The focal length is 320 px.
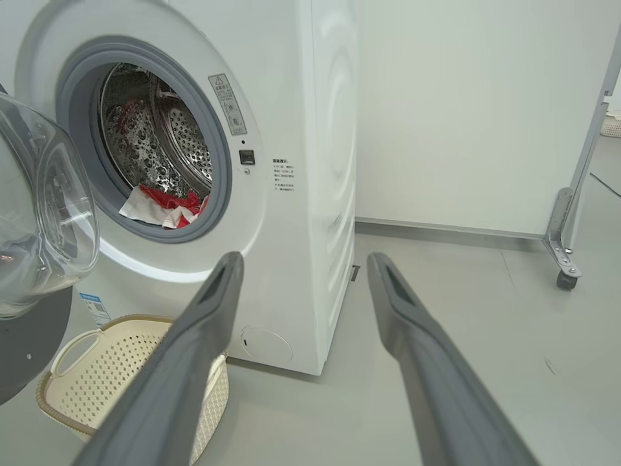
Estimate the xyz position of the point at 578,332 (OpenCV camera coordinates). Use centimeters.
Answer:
(63.6, 23.6, 76.0)

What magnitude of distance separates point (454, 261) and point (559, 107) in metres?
0.485

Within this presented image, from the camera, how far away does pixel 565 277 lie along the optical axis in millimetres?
888

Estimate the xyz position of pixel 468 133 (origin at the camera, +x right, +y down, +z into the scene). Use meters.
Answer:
(0.432, -0.273, 0.923)

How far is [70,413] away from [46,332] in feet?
0.709

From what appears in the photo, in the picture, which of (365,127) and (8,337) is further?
(365,127)

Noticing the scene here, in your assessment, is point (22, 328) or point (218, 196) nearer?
point (22, 328)

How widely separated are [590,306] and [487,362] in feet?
1.272

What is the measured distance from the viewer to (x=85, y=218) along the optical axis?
42.0 cm

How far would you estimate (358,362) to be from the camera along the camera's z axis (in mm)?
696

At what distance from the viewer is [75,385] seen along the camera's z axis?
1.709 feet

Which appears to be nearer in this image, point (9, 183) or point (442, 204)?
point (9, 183)

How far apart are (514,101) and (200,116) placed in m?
0.809

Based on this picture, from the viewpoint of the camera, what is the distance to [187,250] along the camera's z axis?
1.870ft

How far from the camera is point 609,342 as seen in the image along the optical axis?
0.729 meters

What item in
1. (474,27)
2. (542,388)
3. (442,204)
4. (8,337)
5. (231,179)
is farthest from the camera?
(442,204)

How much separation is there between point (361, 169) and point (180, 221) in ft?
2.063

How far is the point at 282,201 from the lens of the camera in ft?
1.503

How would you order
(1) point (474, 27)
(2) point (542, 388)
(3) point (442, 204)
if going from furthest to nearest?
1. (3) point (442, 204)
2. (1) point (474, 27)
3. (2) point (542, 388)

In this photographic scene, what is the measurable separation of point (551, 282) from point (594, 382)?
1.183 ft

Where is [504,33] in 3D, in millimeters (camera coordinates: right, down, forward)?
(457, -469, 798)

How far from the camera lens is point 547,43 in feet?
2.582

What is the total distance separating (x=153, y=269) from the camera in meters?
0.611
